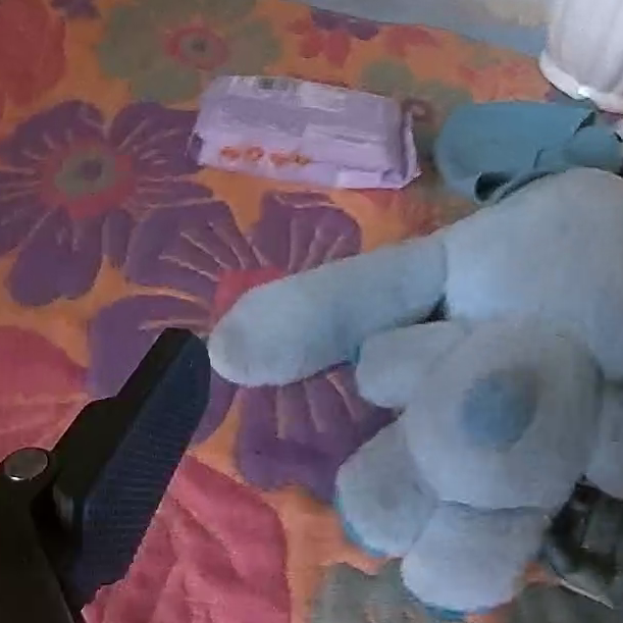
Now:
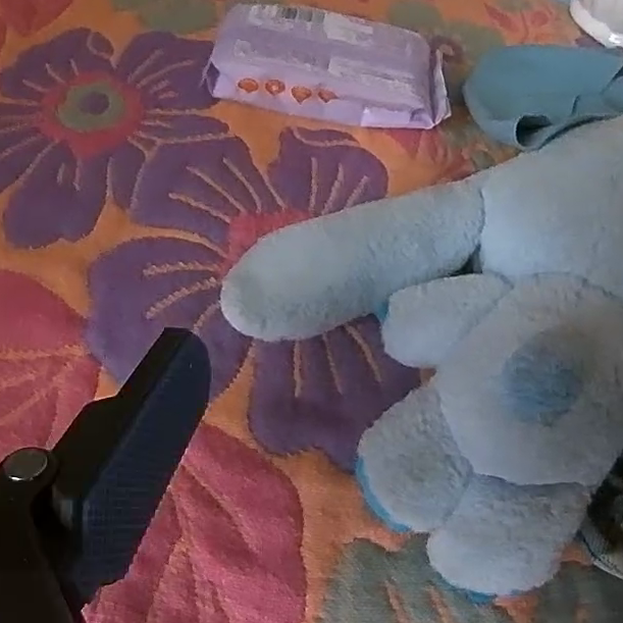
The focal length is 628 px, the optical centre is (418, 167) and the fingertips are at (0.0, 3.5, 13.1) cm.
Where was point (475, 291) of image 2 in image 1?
[440, 335]
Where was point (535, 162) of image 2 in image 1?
[493, 215]
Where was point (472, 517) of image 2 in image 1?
[439, 540]
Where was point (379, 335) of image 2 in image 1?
[353, 379]
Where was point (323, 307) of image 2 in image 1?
[302, 354]
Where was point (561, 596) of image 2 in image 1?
[530, 613]
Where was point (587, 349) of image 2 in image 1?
[540, 384]
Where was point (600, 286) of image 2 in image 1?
[554, 326]
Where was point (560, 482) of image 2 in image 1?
[518, 506]
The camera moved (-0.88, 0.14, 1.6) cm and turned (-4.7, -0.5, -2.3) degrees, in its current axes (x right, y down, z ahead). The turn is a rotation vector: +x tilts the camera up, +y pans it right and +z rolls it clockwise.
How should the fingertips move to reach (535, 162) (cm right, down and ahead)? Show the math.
Same point in image 1: (493, 215)
Lens distortion: small
Without the rotation = (493, 215) rotated by (4.7, 0.5, 2.3) degrees = (497, 167)
Disparity in x = 497 - 535 = -38 px
Pixels from centre = 497 - 418 = 79 px
Depth = (focal length * move right - pixels from centre * move ahead) / disparity = (628 * (-0.88) - 79 * 1.6) / (-38) = (-552.64 - 126.4) / (-38) = -679.04 / (-38) = 17.9 cm
Right of the camera = (x - centre x) * depth / focal length = (535 - 418) * 17.9 / 628 = 3.3 cm
Down from the camera = (y - centre y) * depth / focal length = (162 - 167) * 17.9 / 628 = -0.1 cm
From the fingertips = (right, down, depth) - fingertips = (3.3, -0.1, 17.9) - (0.0, 3.5, 13.1) = (3.3, -3.6, 4.8) cm
Would closing now pinch that exact spot? no
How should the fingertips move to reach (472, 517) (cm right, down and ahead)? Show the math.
Same point in image 1: (439, 540)
Lens distortion: too large to triangulate
Depth: about 11.8 cm
Right of the camera: about 1.1 cm
Down from the camera: about 7.4 cm
From the fingertips = (right, down, depth) - fingertips = (1.1, 7.4, 11.8) - (0.0, 3.5, 13.1) = (1.1, 3.9, -1.3) cm
Would closing now pinch that exact spot? no
